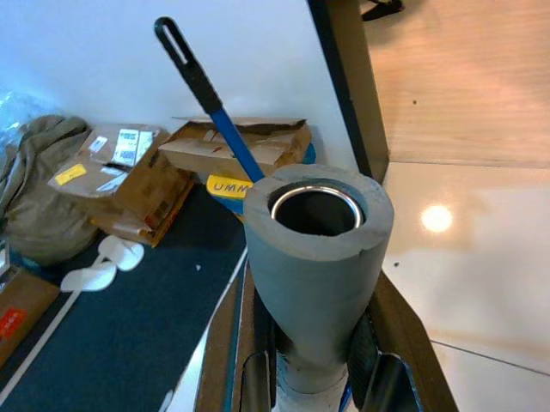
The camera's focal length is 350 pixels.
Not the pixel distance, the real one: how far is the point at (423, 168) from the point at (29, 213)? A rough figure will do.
roughly 134 cm
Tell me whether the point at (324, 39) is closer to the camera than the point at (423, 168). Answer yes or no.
yes
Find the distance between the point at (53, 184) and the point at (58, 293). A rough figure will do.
roughly 44 cm
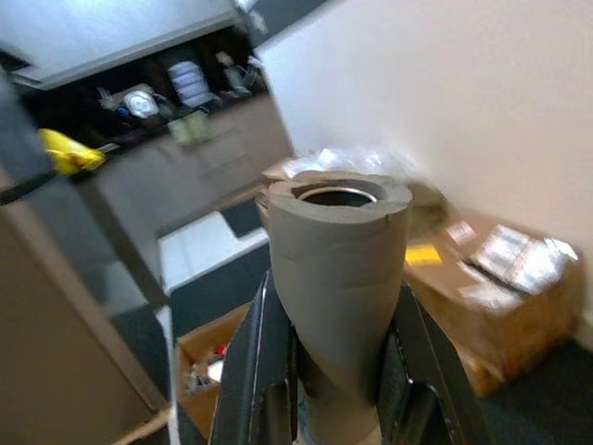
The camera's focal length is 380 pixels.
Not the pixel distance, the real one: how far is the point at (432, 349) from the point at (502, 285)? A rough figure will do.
roughly 99 cm
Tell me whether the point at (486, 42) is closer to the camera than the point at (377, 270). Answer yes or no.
no
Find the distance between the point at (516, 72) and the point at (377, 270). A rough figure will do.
roughly 94 cm
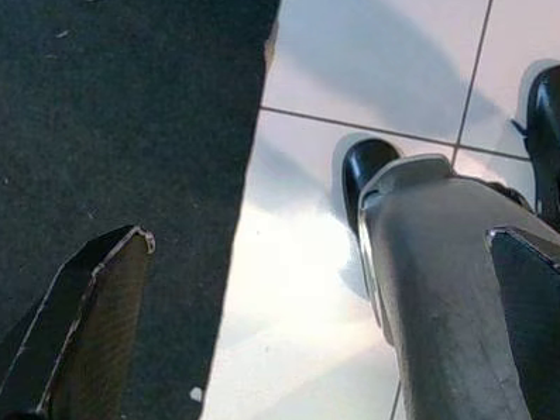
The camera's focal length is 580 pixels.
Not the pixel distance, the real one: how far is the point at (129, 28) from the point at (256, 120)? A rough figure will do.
roughly 16 cm
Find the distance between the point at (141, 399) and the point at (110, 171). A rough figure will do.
roughly 26 cm
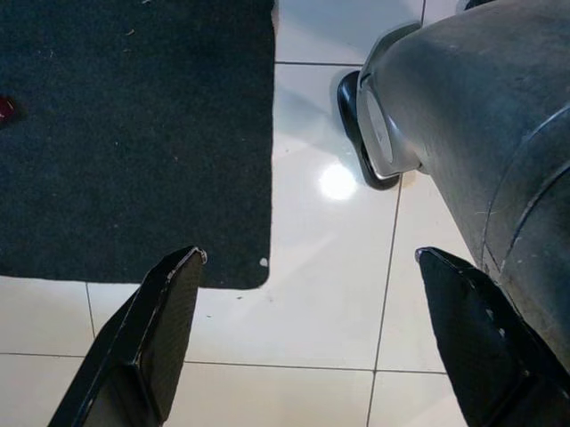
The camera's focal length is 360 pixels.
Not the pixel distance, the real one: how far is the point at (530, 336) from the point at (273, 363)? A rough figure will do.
roughly 69 cm
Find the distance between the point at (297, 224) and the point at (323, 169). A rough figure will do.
roughly 10 cm
